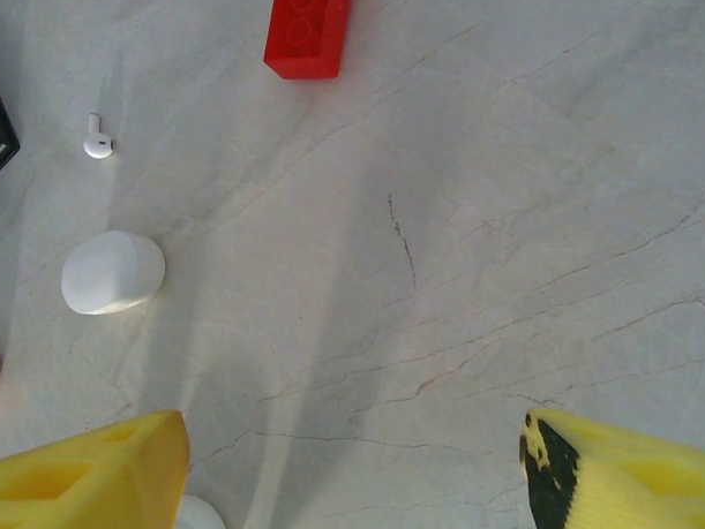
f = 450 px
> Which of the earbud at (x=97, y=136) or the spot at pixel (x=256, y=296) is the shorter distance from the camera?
spot at pixel (x=256, y=296)
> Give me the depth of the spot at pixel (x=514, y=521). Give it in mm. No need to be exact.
182
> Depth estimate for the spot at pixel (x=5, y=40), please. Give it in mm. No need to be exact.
331
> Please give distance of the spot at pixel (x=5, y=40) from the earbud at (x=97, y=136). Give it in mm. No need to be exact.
144
